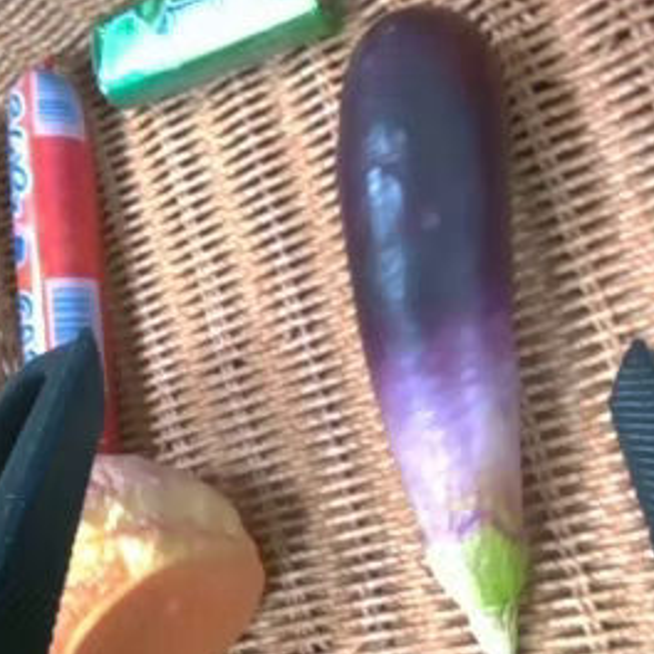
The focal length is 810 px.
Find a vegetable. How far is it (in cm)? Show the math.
Position in the image: (419, 157)
Endpoints: (413, 8), (445, 587)
Apparent size = √((445 - 413)² + (587 - 8)²) = 580 px
Real size ≈ 15.0 cm
Distance = focal length × real size / apparent size = 810 × 15.0 / 580 = 20.9 cm
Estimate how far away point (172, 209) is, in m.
0.282
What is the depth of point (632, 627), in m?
0.211
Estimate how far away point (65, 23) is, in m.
0.275
